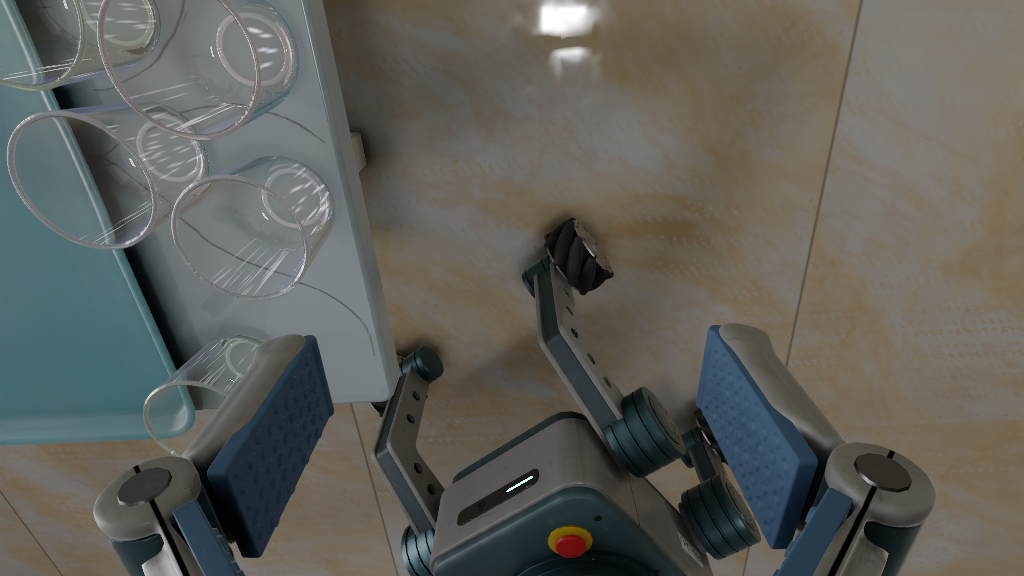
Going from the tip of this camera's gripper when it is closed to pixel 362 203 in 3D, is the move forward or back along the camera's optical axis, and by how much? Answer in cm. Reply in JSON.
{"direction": "forward", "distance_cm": 22.5}

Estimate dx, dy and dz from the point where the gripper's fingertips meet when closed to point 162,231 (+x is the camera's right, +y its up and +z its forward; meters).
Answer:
(-0.233, 0.058, 0.215)

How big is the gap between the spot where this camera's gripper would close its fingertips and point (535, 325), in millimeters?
773

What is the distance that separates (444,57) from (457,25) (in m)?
0.043

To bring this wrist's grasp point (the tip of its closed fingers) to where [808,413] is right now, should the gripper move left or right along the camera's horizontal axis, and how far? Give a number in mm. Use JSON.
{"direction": "right", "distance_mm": 56}

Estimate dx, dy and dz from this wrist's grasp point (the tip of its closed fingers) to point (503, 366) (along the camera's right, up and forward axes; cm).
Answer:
(-1.5, -12.1, 81.2)

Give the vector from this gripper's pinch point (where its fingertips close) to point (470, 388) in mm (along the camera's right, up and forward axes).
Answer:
(-77, -166, 836)

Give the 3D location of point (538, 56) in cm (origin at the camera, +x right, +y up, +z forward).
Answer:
(3.6, 31.3, 70.9)

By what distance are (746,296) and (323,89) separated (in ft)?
2.519

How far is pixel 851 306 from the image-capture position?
880mm

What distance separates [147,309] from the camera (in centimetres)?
35.7

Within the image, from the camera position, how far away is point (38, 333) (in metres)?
0.385

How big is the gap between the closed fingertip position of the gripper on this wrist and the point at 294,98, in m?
0.254

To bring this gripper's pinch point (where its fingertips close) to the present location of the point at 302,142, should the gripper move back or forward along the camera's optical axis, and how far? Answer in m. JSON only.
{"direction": "forward", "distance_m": 0.186}

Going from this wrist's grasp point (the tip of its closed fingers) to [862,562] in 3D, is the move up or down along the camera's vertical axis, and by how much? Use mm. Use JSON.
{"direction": "down", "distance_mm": 21}

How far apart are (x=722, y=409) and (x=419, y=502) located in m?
0.649

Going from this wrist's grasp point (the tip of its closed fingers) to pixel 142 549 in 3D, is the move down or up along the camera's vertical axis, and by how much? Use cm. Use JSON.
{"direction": "down", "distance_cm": 2.2}

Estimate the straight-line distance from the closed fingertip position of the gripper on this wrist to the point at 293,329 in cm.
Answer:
29.6

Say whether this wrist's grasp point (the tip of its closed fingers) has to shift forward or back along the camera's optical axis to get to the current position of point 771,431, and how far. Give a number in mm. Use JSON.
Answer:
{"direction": "back", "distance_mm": 36}

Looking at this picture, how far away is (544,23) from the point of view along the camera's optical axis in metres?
0.691
